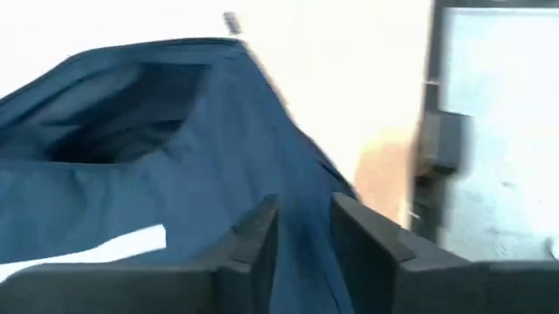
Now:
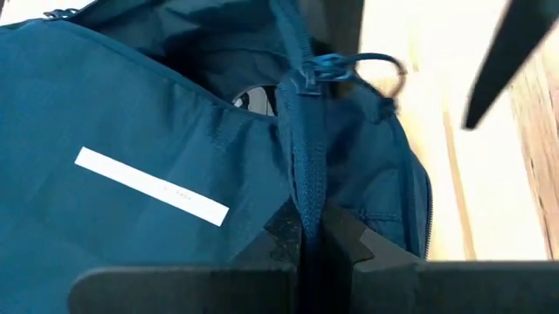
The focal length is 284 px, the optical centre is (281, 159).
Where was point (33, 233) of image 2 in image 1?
out of view
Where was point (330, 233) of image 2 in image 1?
on the gripper
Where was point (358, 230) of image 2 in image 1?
on the gripper
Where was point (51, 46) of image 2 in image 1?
out of view
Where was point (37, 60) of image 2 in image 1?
out of view
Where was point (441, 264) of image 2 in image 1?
on the gripper
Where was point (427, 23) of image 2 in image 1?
[336, 33]
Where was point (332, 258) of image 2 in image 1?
on the gripper
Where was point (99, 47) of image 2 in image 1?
out of view
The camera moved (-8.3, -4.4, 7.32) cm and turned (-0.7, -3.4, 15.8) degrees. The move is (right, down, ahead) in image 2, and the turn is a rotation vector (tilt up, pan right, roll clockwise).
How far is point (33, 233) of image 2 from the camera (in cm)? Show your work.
Same point in image 1: out of view, so can't triangulate
Estimated depth ≈ 17.2 cm
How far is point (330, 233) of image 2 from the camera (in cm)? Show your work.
Same point in image 1: it moves with the camera, so can't triangulate
Estimated depth ≈ 7.3 cm
